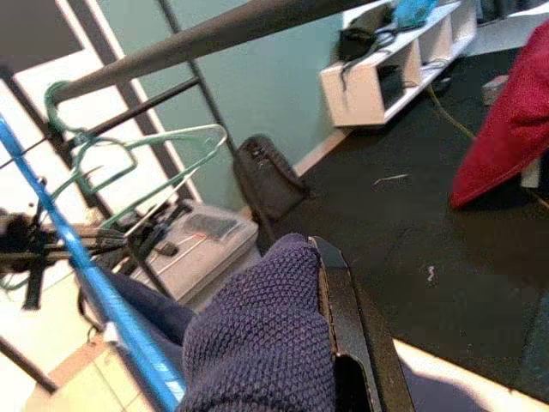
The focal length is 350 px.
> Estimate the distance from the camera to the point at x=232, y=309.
74 mm
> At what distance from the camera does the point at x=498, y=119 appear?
1004 mm
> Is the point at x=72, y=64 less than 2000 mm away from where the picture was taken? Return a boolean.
true
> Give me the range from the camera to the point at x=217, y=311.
76 mm
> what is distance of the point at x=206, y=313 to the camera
78 mm
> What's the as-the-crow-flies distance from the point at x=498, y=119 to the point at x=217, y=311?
1171 mm
